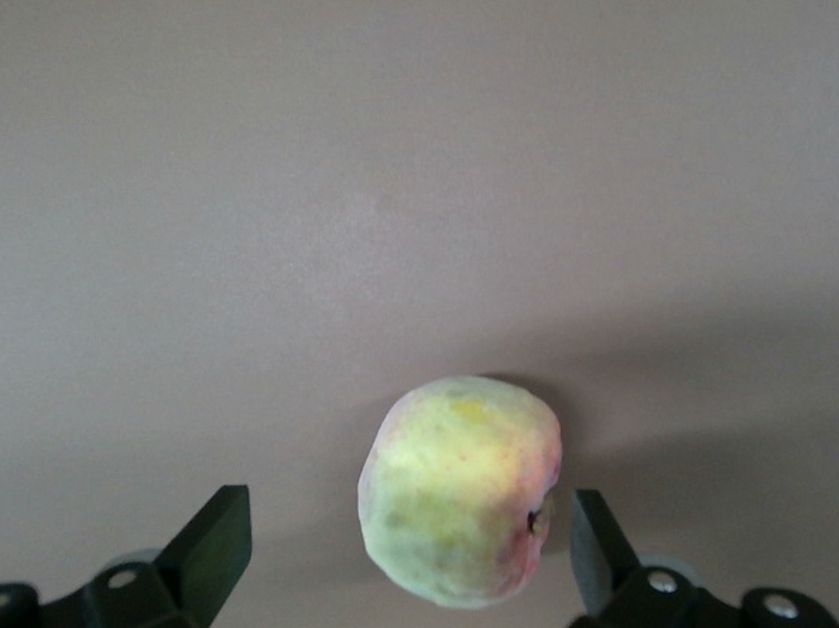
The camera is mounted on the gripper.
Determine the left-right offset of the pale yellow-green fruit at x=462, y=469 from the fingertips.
0.014 m right
